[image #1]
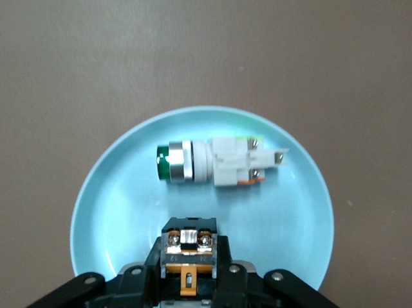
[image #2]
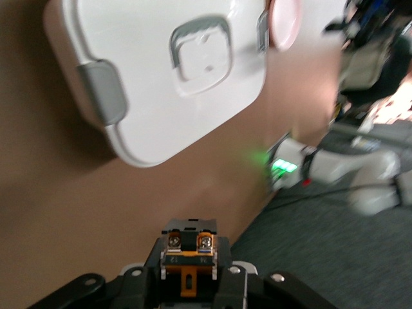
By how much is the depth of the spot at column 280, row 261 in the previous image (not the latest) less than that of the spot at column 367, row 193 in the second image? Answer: 54.5cm
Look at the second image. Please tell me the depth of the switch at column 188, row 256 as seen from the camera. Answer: approx. 12.8cm
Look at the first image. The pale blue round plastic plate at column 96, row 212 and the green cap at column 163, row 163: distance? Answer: approx. 6.5cm
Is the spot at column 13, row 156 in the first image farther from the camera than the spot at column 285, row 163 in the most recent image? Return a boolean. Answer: false
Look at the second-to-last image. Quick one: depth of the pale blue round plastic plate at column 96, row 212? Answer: approx. 17.7cm
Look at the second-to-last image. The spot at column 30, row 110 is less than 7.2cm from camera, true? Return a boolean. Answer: false
